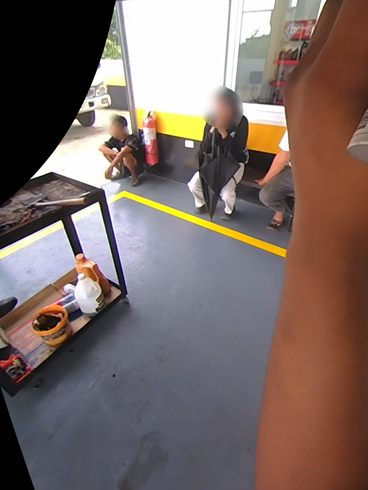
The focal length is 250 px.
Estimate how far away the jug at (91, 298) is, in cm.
146.5
